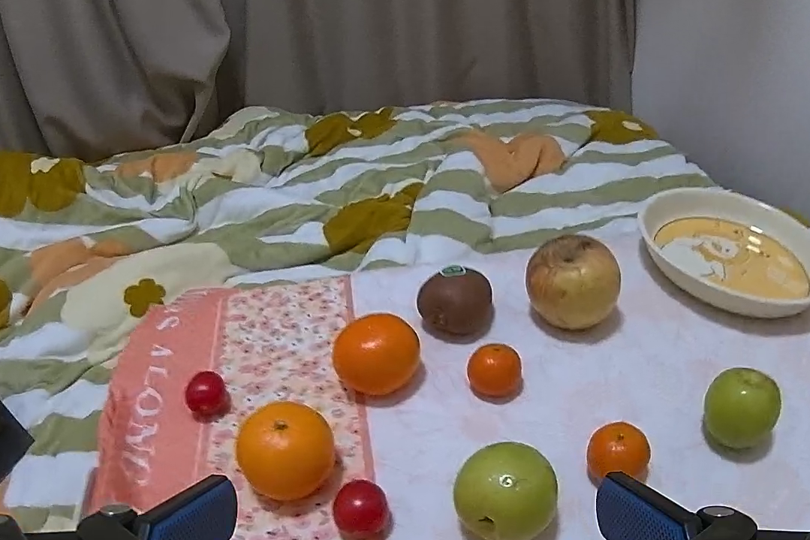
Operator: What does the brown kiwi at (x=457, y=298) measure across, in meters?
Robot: Just about 0.056 m.
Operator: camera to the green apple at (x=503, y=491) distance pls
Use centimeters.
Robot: I'd estimate 26.9 cm.
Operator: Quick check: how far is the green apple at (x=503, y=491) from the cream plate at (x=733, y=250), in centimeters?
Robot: Roughly 38.3 cm.
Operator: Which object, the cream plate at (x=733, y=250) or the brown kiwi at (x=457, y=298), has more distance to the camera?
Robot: The cream plate sits farther back.
